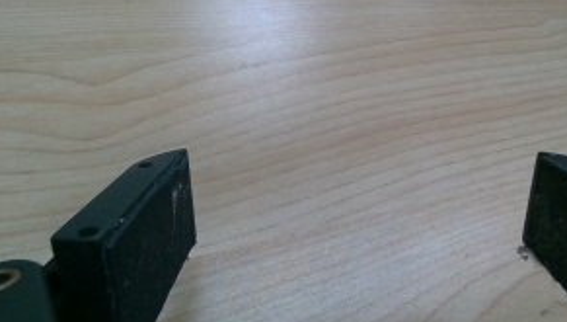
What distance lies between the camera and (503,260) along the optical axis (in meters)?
0.125

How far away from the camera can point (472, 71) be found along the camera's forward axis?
0.597 feet

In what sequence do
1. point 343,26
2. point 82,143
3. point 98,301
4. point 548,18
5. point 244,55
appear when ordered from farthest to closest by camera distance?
point 548,18
point 343,26
point 244,55
point 82,143
point 98,301

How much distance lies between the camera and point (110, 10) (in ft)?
0.581

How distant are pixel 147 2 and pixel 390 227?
13.6 cm

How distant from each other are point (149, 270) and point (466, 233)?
0.324 ft

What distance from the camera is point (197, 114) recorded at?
14.8 cm

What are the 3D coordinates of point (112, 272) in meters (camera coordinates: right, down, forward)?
(-0.025, 0.016, 0.063)

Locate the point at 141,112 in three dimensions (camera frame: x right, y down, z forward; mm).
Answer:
(-47, -16, 146)

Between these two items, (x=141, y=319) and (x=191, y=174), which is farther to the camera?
(x=191, y=174)

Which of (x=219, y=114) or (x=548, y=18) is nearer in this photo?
(x=219, y=114)

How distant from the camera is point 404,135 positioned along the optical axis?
0.502ft

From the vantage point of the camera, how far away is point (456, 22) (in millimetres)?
205

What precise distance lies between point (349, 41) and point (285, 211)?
0.092 metres

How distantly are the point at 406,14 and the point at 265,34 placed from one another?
0.239 feet

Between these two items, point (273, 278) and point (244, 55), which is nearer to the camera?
point (273, 278)

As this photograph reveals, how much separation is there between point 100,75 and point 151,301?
105mm

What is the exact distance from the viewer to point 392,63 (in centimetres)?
17.8

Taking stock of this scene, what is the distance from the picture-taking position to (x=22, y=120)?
0.456 ft

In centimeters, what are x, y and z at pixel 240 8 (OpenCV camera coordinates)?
(-1.8, -6.7, 18.9)

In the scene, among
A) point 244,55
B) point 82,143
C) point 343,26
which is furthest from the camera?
point 343,26

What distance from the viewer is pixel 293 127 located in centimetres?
15.0

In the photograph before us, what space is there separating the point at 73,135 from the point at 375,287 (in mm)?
103
